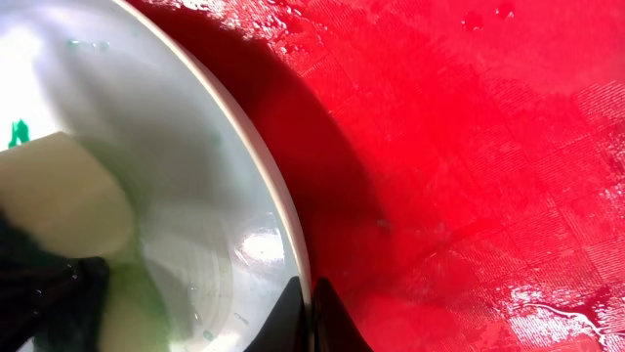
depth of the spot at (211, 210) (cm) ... 10.7
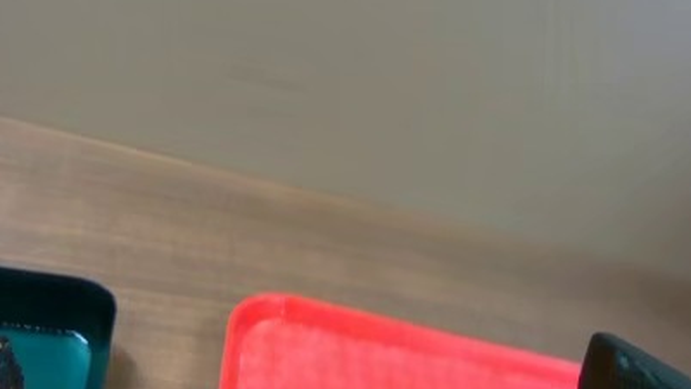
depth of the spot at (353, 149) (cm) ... 63.6
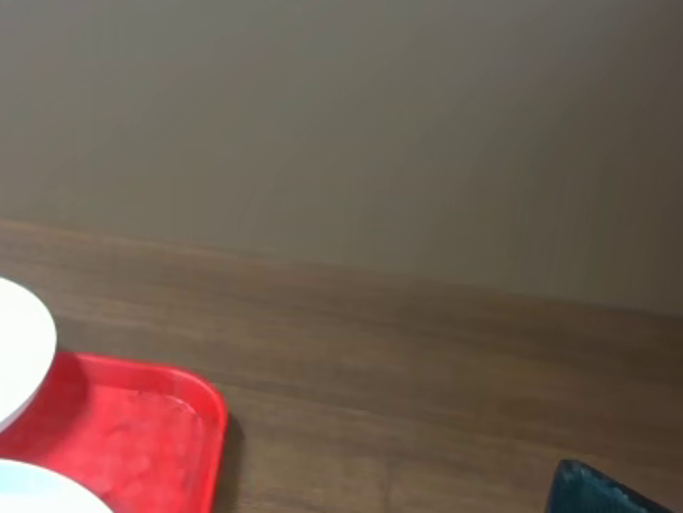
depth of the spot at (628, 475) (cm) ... 41.1
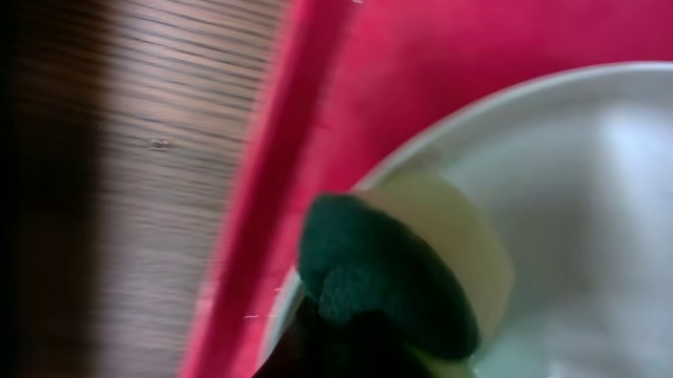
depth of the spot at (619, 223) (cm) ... 10.8
